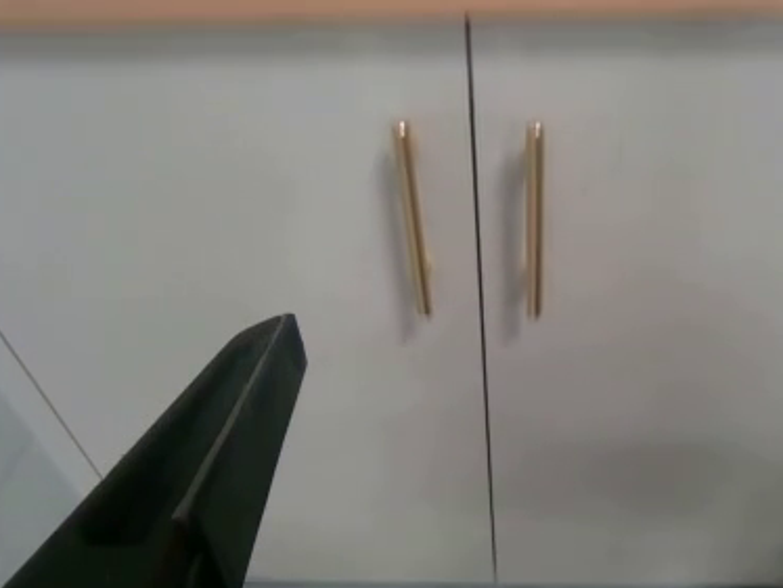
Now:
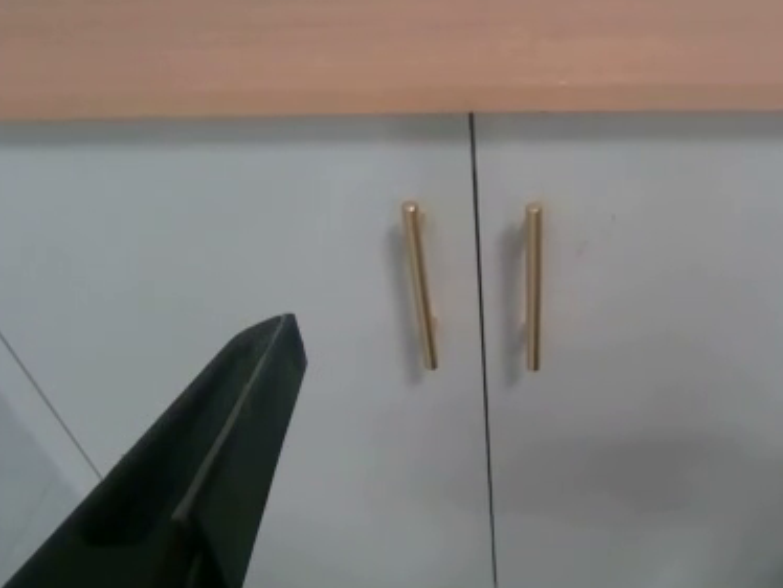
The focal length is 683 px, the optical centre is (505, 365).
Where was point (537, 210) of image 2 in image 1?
[538, 131]
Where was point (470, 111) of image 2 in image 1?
[465, 12]
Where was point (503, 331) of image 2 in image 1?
[502, 276]
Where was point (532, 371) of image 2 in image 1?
[533, 322]
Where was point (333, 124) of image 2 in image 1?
[317, 33]
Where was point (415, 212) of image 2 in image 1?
[407, 135]
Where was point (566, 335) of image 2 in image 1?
[569, 280]
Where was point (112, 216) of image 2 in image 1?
[79, 143]
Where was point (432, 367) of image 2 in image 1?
[427, 316]
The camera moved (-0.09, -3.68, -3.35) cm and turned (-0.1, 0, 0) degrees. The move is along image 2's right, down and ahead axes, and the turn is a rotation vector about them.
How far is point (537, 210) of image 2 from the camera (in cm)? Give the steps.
Same point in image 1: (538, 131)
Lens distortion: small
Without the rotation = (538, 131) rotated by (0.1, 0, 0) degrees = (538, 130)
Shift in y = 130 - 210 = -80 px
Pixels from centre = 130 - 365 = -235 px
Depth = (focal length × move down - pixels from centre × move ahead) / shift = (683 × (-3.68) - (-235) × (-3.35)) / (-80) = (-2513.44 - 787.25) / (-80) = -3300.69 / (-80) = 41.3 cm
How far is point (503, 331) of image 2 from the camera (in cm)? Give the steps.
Same point in image 1: (502, 276)
Lens distortion: small
Without the rotation = (502, 276) rotated by (0.1, 0, 0) degrees = (502, 275)
Shift in y = 275 - 331 = -56 px
Pixels from centre = 275 - 365 = -90 px
Depth = (focal length × move down - pixels from centre × move ahead) / shift = (683 × (-3.68) - (-90) × (-3.35)) / (-56) = (-2513.44 - 301.5) / (-56) = -2814.94 / (-56) = 50.3 cm
